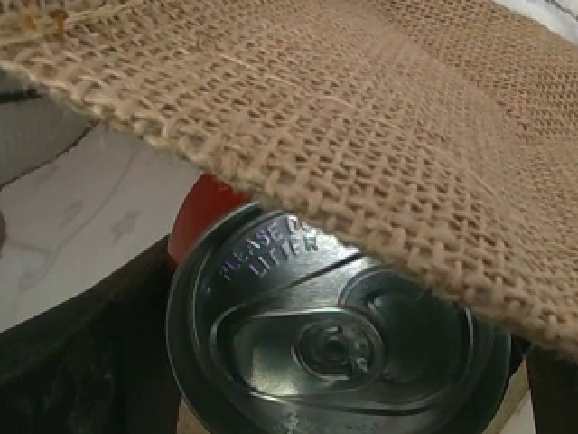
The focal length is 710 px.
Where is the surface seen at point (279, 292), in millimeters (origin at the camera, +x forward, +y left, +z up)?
(107, 1, -11)

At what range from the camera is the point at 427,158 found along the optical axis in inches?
3.40

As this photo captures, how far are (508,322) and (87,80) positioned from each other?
0.046 m

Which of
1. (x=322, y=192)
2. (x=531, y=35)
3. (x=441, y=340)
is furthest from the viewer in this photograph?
(x=531, y=35)

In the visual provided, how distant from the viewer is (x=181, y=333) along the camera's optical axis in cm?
11.2

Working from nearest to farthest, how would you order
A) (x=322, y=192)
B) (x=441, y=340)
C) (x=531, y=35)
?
(x=322, y=192) → (x=441, y=340) → (x=531, y=35)

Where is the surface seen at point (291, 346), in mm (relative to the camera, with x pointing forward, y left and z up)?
(109, -1, -19)

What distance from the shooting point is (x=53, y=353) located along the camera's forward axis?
0.298 feet

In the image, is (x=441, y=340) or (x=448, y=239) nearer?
(x=448, y=239)

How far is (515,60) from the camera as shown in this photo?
0.569ft

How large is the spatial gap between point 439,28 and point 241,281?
0.098m

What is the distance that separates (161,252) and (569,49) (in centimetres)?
12.1

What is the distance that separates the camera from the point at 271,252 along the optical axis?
0.347ft

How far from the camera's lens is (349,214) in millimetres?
68

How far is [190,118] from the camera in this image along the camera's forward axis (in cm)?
6.9

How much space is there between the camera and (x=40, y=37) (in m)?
0.066

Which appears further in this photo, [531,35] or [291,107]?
[531,35]

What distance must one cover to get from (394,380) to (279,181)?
0.053 m

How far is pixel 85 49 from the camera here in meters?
0.070

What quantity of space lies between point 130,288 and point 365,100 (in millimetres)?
48

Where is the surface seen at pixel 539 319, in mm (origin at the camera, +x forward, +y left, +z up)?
(72, -26, -11)

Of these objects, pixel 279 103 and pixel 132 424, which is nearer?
pixel 279 103
